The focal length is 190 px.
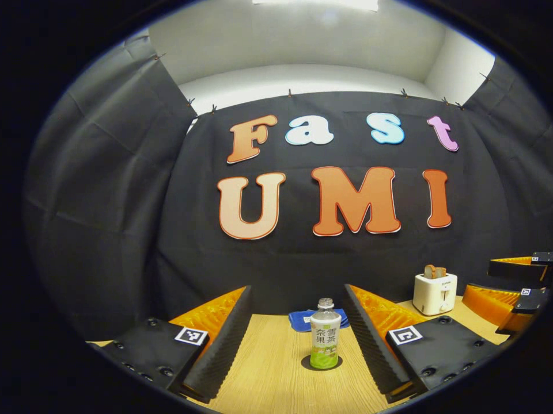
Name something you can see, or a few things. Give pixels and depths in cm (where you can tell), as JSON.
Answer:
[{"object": "coaster", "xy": [310, 363]}, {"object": "water bottle", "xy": [325, 333]}, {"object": "wood-grain bench", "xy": [268, 374]}, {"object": "white toaster", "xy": [435, 292], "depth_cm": 34.8}, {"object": "folded blue cloth", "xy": [300, 319], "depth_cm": 53.1}]

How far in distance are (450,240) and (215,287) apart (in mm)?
1008

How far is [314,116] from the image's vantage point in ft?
2.928

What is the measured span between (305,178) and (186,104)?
1337 millimetres

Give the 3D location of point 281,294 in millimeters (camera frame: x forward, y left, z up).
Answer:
(614, -13, -371)

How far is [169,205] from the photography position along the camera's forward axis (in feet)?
2.674

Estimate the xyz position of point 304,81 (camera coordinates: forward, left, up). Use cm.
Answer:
(120.9, -19.9, 122.1)

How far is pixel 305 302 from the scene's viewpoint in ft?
1.978

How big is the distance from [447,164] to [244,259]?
3.403 feet

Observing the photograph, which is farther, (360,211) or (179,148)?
(179,148)

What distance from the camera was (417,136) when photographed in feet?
2.155

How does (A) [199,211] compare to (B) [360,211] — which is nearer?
(B) [360,211]

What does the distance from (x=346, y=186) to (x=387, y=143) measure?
14.00 inches

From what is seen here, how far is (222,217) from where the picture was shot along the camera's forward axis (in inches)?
28.95

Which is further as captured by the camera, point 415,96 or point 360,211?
point 415,96

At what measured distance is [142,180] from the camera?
0.692 m

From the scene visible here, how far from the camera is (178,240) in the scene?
733 millimetres

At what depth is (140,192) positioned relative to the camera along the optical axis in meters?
0.669
